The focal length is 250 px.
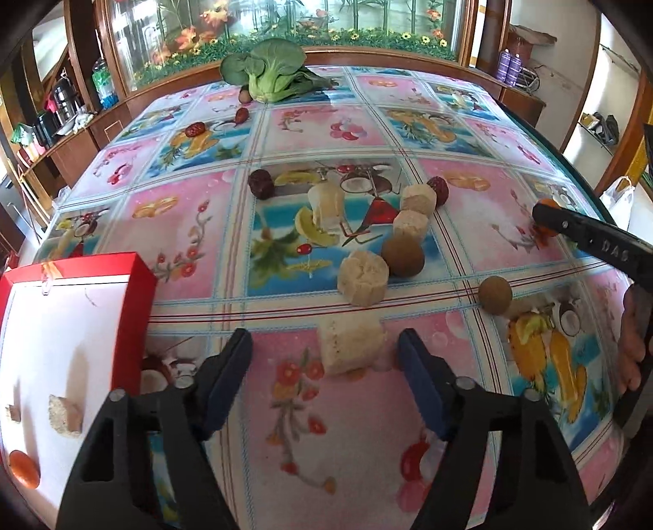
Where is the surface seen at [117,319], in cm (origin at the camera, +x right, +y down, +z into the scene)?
(-13.5, 3.3, 12.1)

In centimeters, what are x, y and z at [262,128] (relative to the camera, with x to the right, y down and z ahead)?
(-7.1, -16.3, 25.2)

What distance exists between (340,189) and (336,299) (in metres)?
0.092

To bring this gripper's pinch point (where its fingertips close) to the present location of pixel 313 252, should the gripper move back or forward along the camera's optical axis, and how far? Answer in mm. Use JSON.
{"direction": "forward", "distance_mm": 23}

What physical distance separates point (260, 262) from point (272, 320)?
39 mm

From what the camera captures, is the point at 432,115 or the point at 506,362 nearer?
the point at 506,362

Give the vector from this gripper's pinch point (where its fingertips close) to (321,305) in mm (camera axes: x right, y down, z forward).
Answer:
(-1, -15, 4)

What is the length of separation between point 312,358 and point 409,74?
0.548m

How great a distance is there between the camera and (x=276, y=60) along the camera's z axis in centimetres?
25.4

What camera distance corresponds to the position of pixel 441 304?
0.133 meters

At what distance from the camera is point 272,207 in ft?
0.578

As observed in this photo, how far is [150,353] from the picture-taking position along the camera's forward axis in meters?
0.116

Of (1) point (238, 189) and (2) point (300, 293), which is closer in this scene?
(2) point (300, 293)

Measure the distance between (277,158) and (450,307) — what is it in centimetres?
18.8

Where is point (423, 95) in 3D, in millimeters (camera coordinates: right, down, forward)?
(176, -306, 339)

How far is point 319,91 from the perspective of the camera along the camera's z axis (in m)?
0.328

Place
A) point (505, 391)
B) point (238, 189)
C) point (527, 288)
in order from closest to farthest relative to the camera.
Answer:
point (505, 391) → point (527, 288) → point (238, 189)

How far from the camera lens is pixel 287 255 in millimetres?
153

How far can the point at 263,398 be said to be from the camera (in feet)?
0.350

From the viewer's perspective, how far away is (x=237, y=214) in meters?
0.173

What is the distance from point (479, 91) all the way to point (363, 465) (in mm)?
656

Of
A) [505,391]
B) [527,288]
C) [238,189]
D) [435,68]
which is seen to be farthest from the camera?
[435,68]

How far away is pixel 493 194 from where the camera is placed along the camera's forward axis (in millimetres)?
189

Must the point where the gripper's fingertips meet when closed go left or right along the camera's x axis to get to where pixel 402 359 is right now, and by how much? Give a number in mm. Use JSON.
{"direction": "right", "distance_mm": 37}

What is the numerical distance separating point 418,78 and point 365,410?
1.827 feet

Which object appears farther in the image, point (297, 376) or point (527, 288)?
point (527, 288)

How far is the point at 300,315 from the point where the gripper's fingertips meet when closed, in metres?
0.015
